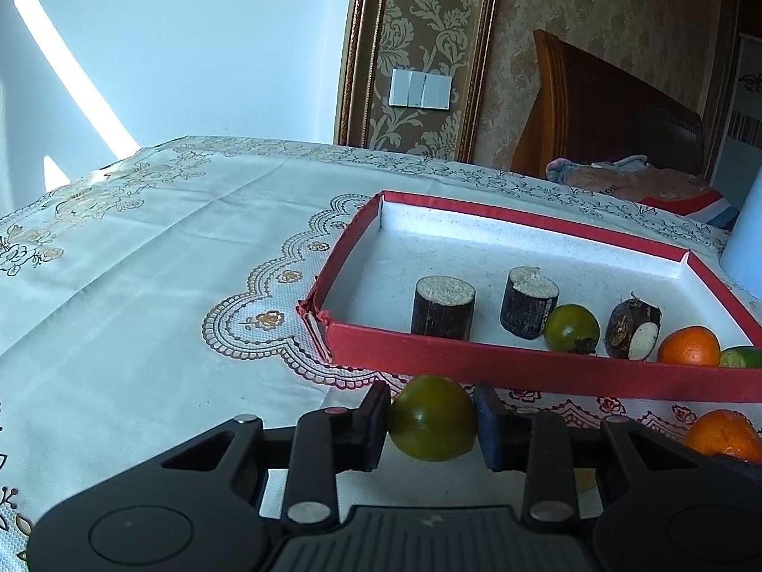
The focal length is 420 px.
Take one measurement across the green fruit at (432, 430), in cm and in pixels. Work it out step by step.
Actual span ≈ 3.0 cm
Opposite edges: (432, 374), (432, 461)
Span in the image = 461 − 374 = 87 px
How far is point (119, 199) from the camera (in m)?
0.357
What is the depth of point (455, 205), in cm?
35.7
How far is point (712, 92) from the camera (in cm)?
209.7
